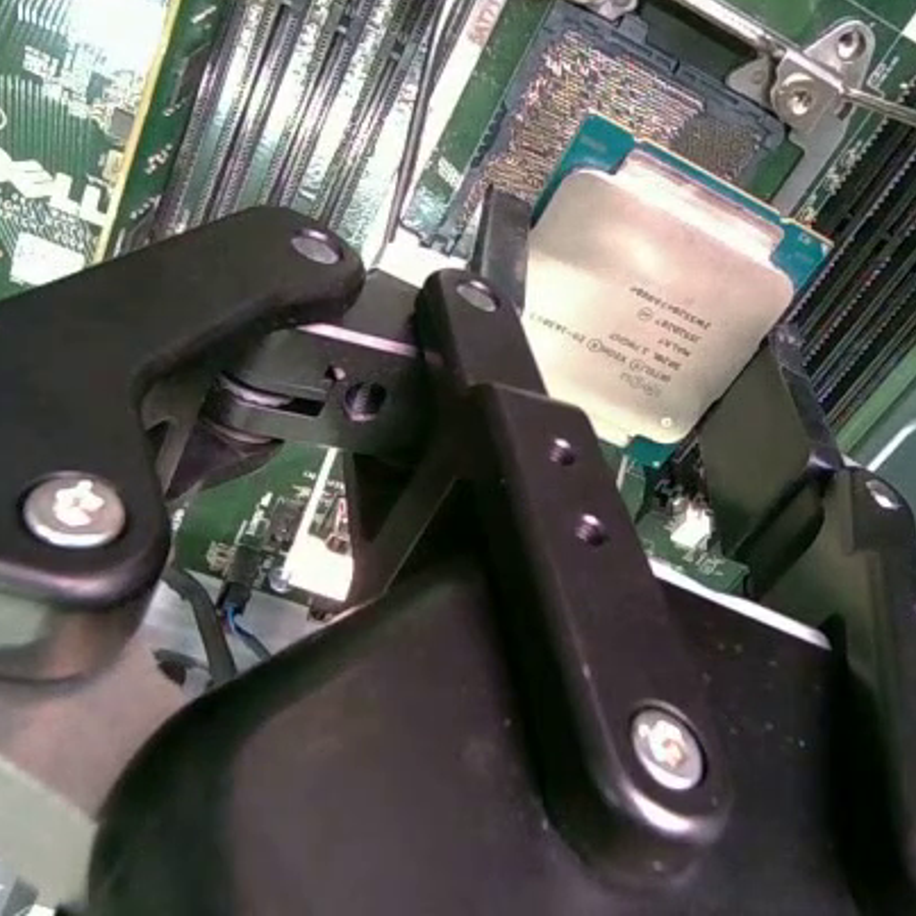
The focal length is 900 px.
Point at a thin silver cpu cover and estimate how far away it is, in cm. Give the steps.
Position in the image: (660, 273)
Endpoints: (532, 234), (749, 358)
Size in pixels = √((749 - 532)² + (358 - 234)²) = 250 px
Actual size ≈ 4.2 cm
Depth = focal length × actual size / size in pixels = 900 × 4.2 / 250 = 15.1 cm
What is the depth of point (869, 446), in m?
0.22
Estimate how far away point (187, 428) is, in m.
0.09
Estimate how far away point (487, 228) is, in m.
0.13
